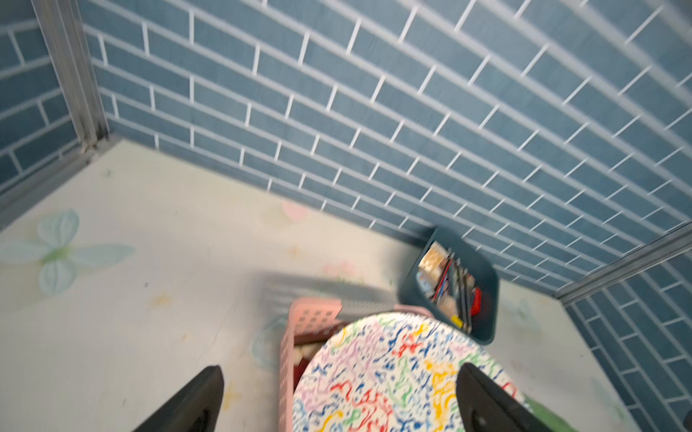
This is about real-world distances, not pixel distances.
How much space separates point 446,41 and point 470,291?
0.412 m

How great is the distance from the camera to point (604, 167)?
445 mm

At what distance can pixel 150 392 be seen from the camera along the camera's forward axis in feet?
0.814

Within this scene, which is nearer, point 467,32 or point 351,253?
point 467,32

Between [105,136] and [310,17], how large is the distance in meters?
0.420

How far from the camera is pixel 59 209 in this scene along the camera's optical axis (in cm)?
32.2

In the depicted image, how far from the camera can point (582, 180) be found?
0.465 m

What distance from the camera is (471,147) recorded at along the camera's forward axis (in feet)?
1.398

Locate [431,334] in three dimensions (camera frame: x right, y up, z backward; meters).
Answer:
(0.111, -0.115, -0.288)

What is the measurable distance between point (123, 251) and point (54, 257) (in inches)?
2.45

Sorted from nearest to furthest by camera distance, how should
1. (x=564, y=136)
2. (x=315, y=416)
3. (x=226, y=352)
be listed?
1. (x=315, y=416)
2. (x=226, y=352)
3. (x=564, y=136)

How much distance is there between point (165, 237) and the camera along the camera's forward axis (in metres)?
0.355

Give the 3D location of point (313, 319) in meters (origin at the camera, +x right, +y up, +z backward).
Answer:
(-0.030, -0.103, -0.299)

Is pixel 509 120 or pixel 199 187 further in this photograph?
pixel 199 187

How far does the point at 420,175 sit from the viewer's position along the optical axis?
18.37 inches

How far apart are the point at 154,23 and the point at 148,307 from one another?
36.4 cm

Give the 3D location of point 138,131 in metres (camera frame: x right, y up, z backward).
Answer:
(-0.366, 0.171, -0.443)

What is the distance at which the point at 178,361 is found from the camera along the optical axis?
0.273 meters

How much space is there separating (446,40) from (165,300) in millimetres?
486

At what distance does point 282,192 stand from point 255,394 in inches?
13.57

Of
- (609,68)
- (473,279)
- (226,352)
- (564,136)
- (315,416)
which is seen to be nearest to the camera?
(315,416)

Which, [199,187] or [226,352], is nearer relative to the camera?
[226,352]

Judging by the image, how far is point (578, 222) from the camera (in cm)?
53.6
